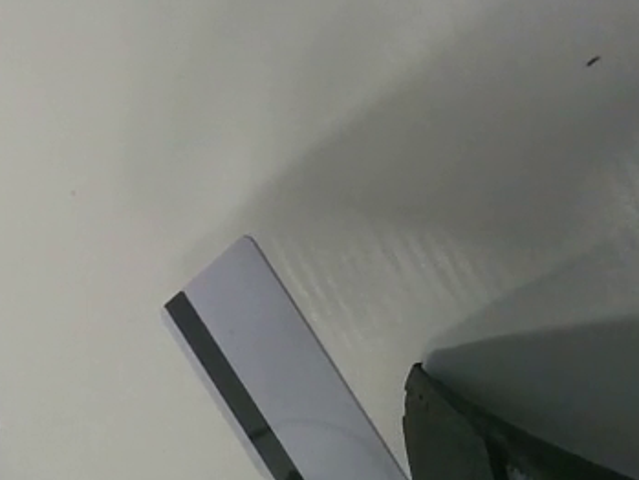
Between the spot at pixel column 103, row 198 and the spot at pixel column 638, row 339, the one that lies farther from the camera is the spot at pixel column 103, row 198.
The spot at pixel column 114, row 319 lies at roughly 22.6 centimetres from the camera.
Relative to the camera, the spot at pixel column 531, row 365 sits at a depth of 13.3 centimetres.
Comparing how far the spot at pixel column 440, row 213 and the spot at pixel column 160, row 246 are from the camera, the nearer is the spot at pixel column 440, row 213.
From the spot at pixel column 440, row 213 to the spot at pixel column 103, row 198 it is 11.0 centimetres.
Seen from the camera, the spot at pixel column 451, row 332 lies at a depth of 14.1 centimetres.
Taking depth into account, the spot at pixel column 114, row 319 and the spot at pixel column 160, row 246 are 4.7 centimetres apart.
